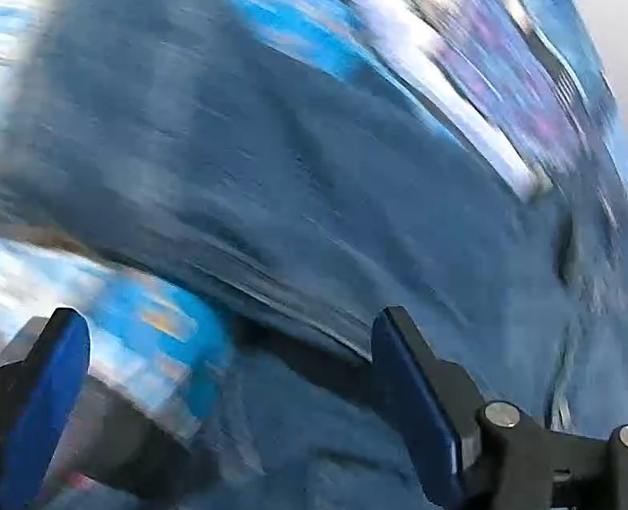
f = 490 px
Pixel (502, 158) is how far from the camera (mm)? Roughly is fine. 346
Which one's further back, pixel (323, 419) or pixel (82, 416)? pixel (323, 419)
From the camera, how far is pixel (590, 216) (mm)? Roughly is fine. 343
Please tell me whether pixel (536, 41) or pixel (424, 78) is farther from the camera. pixel (536, 41)
